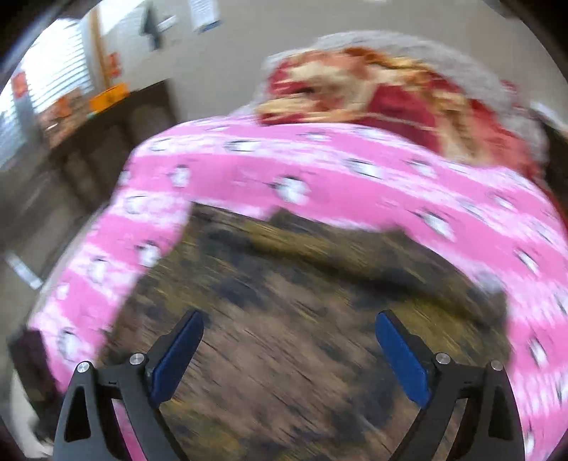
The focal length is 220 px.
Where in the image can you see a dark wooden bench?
(117, 117)

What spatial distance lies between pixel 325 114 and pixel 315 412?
18.95 inches

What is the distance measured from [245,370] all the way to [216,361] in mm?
30

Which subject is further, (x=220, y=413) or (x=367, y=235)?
(x=367, y=235)

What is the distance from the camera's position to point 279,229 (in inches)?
9.40

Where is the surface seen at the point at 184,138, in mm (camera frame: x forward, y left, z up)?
(342, 191, 211)

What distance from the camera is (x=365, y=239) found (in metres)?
0.211

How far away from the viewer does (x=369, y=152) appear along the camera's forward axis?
308mm

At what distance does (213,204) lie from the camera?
0.930ft

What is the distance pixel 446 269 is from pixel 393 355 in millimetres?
158

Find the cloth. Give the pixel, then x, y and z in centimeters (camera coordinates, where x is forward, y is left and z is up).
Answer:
[291,319], at (19.1, -0.6, -6.3)

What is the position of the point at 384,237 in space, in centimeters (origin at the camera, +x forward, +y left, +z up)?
(20.8, -10.2, 1.3)

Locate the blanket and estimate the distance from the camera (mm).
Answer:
[355, 184], 254 mm

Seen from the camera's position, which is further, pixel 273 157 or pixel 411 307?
pixel 273 157

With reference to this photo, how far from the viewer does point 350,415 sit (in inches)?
5.41

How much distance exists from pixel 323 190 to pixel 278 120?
229 mm

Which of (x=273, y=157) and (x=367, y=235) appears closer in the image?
(x=367, y=235)

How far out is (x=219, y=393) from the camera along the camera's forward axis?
16.0 cm

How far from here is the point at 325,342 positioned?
0.578 ft

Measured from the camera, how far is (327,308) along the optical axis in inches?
7.53
